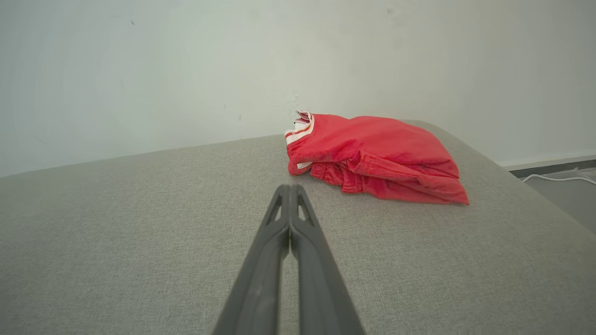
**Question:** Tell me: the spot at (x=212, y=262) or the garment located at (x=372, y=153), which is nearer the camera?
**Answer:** spot at (x=212, y=262)

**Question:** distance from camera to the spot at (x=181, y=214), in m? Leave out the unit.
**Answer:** 0.269

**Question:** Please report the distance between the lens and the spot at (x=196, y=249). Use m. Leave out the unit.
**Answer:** 0.230

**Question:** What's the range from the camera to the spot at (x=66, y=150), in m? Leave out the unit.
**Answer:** 0.599

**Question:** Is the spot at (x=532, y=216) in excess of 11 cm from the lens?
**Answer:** yes

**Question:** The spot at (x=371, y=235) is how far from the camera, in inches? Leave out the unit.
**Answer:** 9.0

